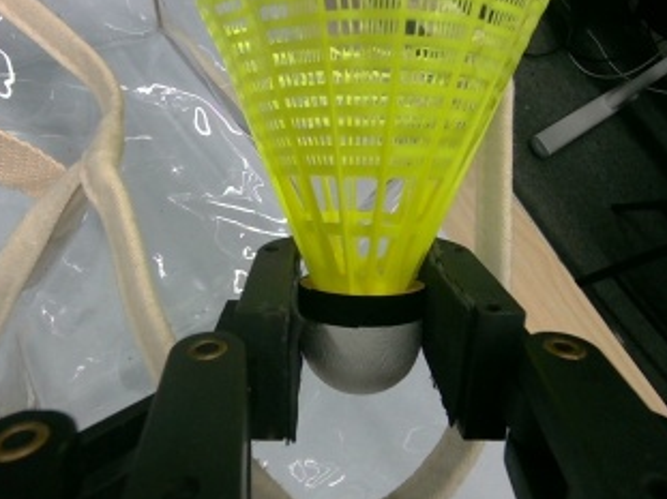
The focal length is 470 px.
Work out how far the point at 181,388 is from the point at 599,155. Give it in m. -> 1.589 m
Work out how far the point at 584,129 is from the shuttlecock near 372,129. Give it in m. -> 1.529 m
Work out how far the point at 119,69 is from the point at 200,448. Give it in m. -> 0.324 m
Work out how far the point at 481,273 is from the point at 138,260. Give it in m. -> 0.067 m
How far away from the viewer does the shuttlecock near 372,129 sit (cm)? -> 7.3 cm
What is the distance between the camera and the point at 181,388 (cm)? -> 6.1 cm
